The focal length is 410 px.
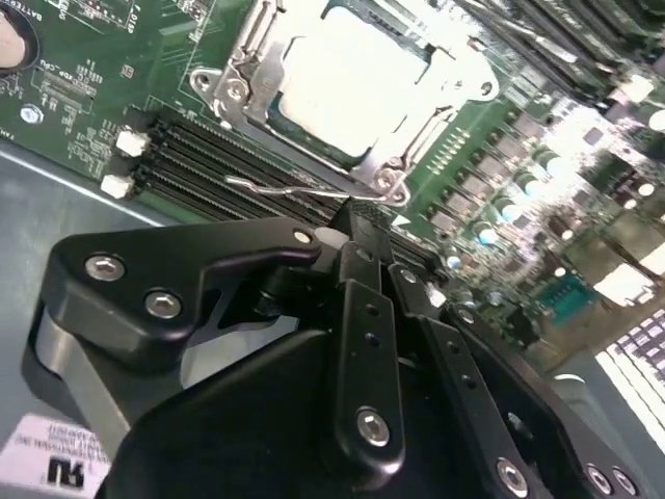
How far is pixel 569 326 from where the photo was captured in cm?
21.4

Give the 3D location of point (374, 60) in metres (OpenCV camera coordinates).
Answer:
(0.016, -0.067, 0.149)

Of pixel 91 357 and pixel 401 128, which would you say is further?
pixel 401 128

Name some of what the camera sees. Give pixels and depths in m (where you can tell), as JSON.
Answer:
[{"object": "thin lever wire", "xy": [282, 190]}, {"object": "motherboard", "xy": [94, 74], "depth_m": 0.155}]

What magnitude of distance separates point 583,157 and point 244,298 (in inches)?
6.37

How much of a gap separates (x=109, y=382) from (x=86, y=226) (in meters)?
0.124

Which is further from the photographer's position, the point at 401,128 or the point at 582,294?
the point at 582,294

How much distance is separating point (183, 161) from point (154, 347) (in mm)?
122

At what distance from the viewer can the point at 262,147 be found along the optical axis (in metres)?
0.172

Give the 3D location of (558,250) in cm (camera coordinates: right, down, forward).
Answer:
(11.5, 0.2, 20.7)

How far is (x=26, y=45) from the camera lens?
0.145 metres

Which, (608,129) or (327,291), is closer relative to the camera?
(327,291)

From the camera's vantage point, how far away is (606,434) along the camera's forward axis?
0.176 m

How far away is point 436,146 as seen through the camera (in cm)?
17.6

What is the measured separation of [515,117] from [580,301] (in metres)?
0.109

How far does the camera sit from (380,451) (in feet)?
0.202

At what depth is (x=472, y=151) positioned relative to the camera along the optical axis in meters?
0.178

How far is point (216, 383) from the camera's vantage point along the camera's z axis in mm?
69
